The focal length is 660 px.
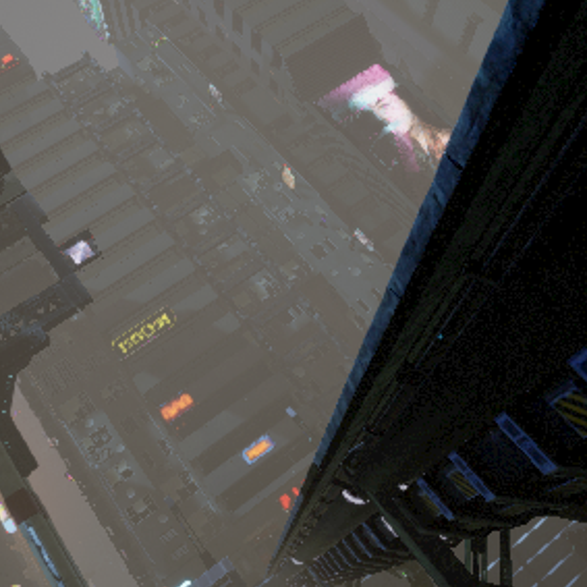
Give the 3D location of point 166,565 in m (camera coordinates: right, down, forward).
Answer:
(-8.80, 18.21, 44.00)

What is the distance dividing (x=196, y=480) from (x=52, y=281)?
1814 centimetres

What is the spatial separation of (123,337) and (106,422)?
6.41 m

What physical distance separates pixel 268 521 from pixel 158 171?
105 ft

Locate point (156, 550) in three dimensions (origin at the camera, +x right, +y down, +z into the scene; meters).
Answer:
(-9.59, 17.40, 44.32)

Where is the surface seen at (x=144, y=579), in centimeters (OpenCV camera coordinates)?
(-1056, 1963, 4480)

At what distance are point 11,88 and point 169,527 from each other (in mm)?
42312

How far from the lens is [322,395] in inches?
1953

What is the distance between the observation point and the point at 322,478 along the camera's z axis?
1081 cm

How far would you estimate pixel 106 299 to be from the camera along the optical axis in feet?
167

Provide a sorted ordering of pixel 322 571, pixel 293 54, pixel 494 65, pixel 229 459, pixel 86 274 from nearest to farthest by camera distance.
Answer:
pixel 494 65
pixel 322 571
pixel 229 459
pixel 86 274
pixel 293 54

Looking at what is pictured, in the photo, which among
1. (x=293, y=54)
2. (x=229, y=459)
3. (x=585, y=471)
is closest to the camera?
(x=585, y=471)

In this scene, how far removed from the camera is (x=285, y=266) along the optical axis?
185 feet

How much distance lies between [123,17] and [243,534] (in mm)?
58927

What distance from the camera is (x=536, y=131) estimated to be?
3545mm

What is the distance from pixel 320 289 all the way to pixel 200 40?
30652 millimetres

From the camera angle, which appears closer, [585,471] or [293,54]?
[585,471]

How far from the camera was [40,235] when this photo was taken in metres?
28.7

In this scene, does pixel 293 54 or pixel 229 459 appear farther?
pixel 293 54

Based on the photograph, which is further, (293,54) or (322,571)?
(293,54)

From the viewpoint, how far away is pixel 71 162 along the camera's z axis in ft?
183

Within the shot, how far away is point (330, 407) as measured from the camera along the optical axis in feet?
168

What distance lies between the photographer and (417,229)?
3423mm
